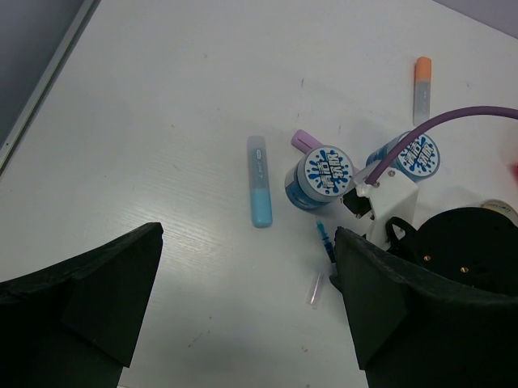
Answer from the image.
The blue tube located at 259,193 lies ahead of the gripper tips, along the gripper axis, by 6.7 inches.
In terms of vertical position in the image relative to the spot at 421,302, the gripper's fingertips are further up.
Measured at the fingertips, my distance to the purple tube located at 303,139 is 11.7 inches.
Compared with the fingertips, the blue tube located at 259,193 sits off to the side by 0.2 inches to the right.
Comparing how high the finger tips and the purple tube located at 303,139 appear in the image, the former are lower.
